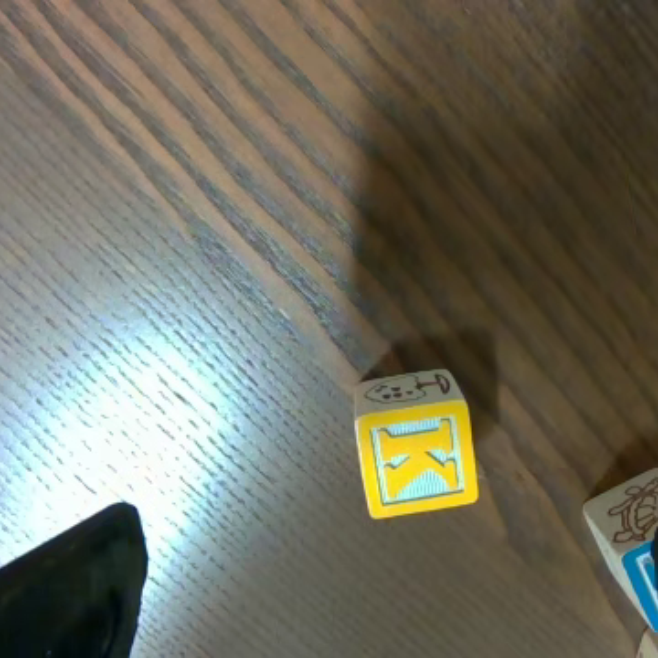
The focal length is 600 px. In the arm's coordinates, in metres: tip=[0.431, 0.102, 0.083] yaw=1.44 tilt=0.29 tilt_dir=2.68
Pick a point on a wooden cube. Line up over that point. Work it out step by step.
Wooden cube: pixel (413, 426)
Going straight down, the gripper lands at: (369, 419)
Offset right in the image ≈ 0.011 m
Offset up in the image ≈ -0.002 m
Image right, in the arm's axes = (cos(yaw), sin(yaw)) = (cos(1.44), sin(1.44)) = (0.130, 0.991)
Image up, in the arm's axes = (-sin(yaw), cos(yaw)) = (-0.991, 0.130)
Move = offset right * image right + offset up * image up = 0.011 * (0.130, 0.991) + (-0.002) * (-0.991, 0.130) = (0.003, 0.011) m
Goal = tip + move = (0.431, 0.102) + (0.003, 0.011) = (0.434, 0.113) m
Distance to move = sqrt(0.003^2 + 0.011^2) = 0.011 m
Already lined up (within 0.02 m)? 0.011 < 0.02, so yes
